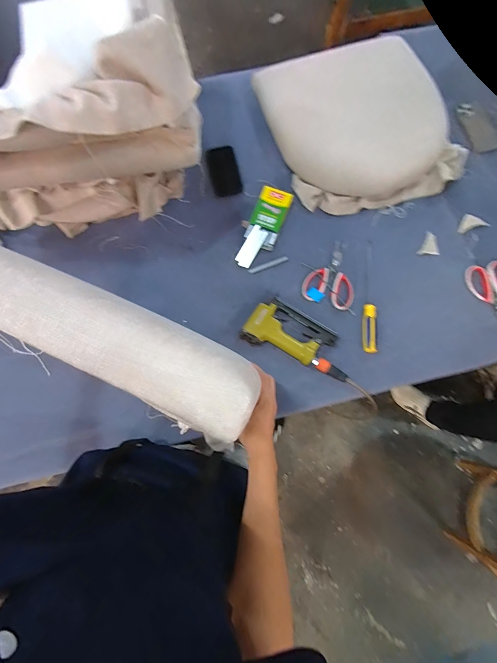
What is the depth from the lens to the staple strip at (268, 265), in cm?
76.9
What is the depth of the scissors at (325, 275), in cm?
75.3
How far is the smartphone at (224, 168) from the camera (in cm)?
84.2
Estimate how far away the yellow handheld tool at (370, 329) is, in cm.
72.5
